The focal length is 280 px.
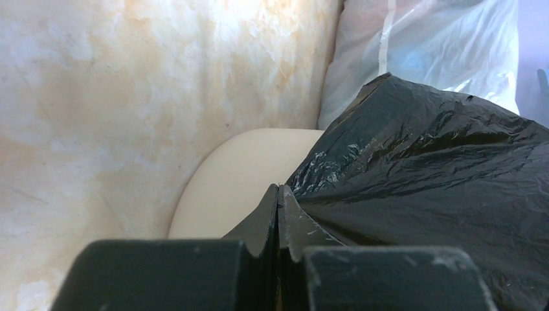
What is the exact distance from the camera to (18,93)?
12.4 centimetres

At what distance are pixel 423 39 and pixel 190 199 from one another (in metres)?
0.35

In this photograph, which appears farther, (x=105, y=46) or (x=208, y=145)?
(x=208, y=145)

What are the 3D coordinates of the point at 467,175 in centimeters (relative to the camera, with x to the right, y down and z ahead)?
(12.7, 1.3, 18.7)

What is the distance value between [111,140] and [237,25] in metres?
0.15

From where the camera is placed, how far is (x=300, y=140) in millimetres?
231

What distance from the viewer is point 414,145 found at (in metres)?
0.20

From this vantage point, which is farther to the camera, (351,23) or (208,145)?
(351,23)

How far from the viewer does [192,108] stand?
217 millimetres

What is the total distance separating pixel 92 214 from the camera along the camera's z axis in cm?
16.1

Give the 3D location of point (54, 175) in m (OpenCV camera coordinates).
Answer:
(-0.115, 0.010, 0.141)

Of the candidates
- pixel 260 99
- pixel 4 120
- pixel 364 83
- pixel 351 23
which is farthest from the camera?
pixel 351 23

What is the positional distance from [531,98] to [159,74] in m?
0.86

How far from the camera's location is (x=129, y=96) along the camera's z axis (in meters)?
0.17

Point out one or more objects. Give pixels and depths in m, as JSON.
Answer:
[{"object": "trash bin", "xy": [240, 175], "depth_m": 0.210}]

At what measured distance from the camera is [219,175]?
21.5 cm

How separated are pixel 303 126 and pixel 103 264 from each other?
1.282ft

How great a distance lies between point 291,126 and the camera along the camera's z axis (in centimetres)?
37.8
